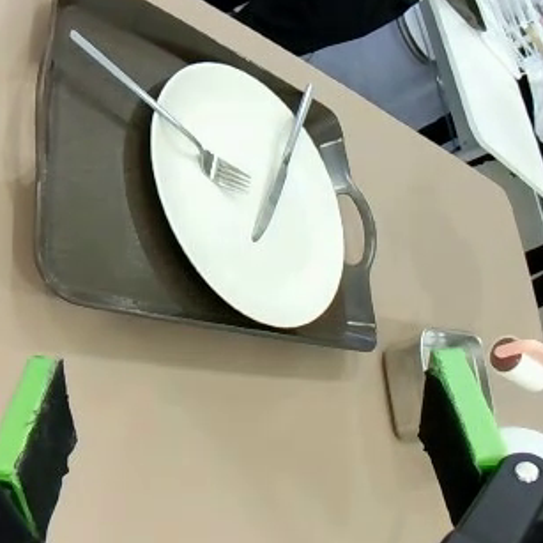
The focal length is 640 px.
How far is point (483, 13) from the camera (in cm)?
171.2
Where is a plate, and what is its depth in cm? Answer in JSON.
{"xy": [280, 278], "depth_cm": 56.8}
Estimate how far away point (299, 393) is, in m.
0.557
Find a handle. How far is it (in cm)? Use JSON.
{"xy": [94, 53], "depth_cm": 48.2}
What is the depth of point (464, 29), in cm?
157.4
